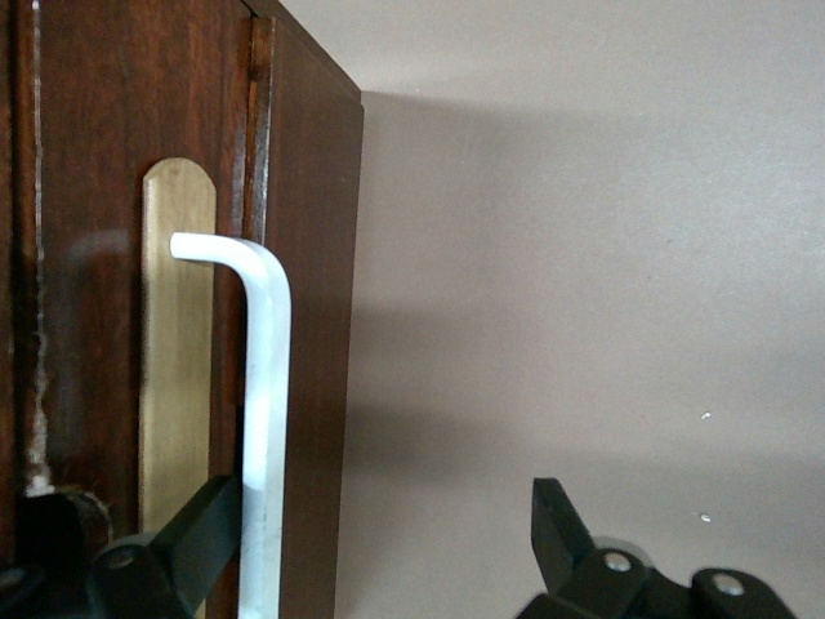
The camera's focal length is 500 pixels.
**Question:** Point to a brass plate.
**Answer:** column 174, row 337

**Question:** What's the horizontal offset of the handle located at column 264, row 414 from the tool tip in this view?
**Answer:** left: 3.2 cm

